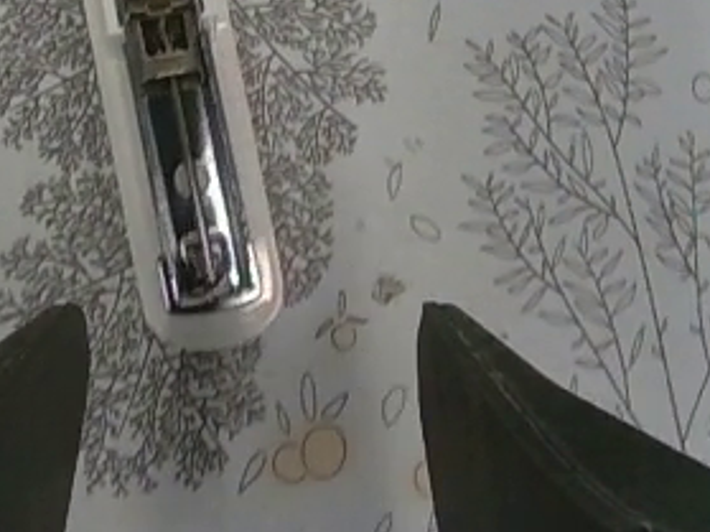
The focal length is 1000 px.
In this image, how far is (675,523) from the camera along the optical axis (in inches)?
2.89

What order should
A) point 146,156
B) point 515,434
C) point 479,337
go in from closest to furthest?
point 515,434
point 479,337
point 146,156

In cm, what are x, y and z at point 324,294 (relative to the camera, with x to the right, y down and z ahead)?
(-0.7, 0.6, 21.7)

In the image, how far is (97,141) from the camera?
209 millimetres

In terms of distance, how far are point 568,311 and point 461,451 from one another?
11.4 centimetres

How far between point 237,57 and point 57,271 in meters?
0.060

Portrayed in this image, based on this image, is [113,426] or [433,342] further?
[113,426]

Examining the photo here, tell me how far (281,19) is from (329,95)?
0.065 feet

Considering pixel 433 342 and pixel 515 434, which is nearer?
pixel 515 434

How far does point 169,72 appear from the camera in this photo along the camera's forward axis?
0.188 m

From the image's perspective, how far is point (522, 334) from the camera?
0.224 meters

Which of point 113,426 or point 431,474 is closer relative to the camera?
point 431,474

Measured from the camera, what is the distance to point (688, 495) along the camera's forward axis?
8.2cm

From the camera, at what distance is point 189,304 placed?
19.7 cm

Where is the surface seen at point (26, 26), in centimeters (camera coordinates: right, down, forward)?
(-7.1, -5.1, 20.7)

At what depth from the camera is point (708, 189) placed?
0.762ft

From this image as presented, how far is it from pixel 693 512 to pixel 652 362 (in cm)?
15.8

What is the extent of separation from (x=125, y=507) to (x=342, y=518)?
0.045 meters

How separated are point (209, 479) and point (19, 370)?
0.107 metres

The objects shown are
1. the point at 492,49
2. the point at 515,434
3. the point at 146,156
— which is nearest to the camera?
the point at 515,434

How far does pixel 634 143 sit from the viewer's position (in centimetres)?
23.0

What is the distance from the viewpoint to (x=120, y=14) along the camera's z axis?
190mm

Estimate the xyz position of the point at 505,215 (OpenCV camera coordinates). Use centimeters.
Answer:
(3.3, -1.1, 22.4)
